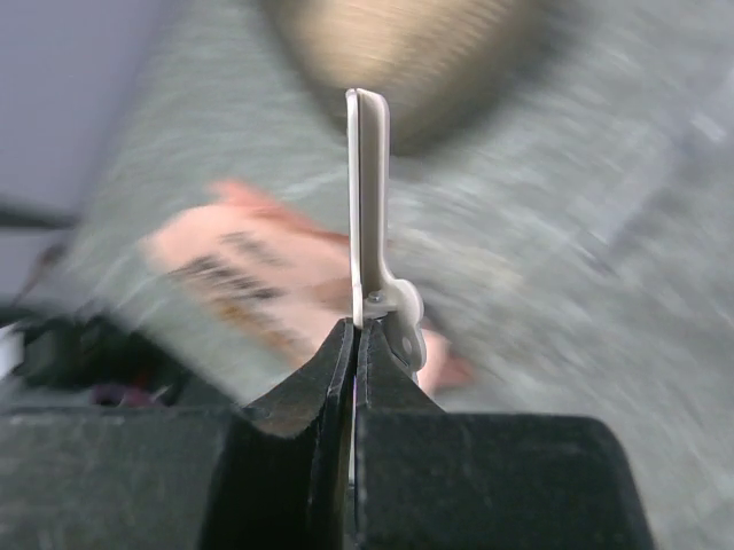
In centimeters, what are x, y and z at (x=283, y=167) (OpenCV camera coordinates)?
(-11.9, -13.6, 58.4)

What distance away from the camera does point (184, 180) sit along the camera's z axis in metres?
0.66

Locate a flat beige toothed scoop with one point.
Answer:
(367, 183)

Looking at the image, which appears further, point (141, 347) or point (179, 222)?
point (141, 347)

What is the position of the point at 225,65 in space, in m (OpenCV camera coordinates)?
(-0.225, -0.311, 0.672)

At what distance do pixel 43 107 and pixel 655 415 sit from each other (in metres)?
0.86

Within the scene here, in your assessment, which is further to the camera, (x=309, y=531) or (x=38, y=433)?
(x=309, y=531)

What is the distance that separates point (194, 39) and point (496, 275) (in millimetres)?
618

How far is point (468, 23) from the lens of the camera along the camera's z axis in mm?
429

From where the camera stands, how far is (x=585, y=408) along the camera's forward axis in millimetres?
389

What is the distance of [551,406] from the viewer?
1.315 ft

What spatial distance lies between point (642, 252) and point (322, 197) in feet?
1.13

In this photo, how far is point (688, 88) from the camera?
40.7 cm

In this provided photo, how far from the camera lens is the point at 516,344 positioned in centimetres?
42.3

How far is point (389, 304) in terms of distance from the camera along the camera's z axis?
0.493 ft

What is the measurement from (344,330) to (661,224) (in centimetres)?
37.7

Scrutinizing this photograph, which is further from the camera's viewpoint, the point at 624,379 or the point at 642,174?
the point at 642,174

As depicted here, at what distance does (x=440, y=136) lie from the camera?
0.50 meters
